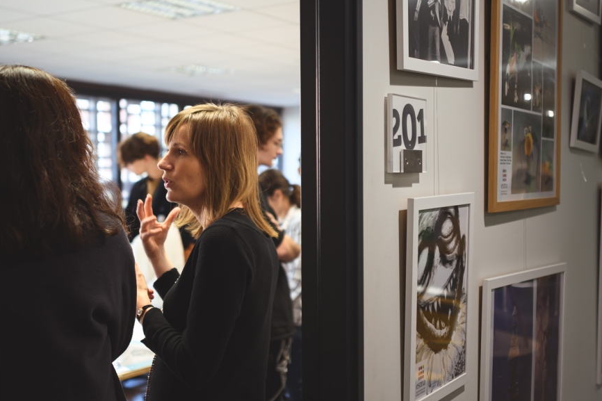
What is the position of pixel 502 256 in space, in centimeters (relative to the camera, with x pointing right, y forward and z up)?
(55, 188, -15)

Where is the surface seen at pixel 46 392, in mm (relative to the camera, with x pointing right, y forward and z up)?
(-394, 1030, -297)

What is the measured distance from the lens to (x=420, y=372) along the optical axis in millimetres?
1474

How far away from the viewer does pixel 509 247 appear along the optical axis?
1923mm

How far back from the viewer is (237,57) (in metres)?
7.96

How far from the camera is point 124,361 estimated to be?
241cm

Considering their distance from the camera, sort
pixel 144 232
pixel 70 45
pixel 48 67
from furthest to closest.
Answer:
pixel 48 67 → pixel 70 45 → pixel 144 232

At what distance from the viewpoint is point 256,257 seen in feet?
4.99

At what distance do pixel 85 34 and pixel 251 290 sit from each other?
555 cm

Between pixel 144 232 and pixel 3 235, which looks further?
pixel 144 232

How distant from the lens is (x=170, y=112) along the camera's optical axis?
37.9ft

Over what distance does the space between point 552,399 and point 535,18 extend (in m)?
1.18

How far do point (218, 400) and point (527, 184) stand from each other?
3.52 feet

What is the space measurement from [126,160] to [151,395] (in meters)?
3.33

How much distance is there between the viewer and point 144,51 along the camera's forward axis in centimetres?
737

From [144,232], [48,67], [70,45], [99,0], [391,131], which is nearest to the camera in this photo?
[391,131]

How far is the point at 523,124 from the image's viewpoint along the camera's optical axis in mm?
1927

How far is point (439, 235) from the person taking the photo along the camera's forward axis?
1.52 m

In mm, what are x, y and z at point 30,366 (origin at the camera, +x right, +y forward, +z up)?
(-413, 1014, -253)

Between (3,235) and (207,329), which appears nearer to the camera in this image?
(3,235)

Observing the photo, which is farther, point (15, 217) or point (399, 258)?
point (399, 258)

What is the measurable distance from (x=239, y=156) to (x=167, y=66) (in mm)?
7175

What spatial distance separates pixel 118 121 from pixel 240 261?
9457 millimetres
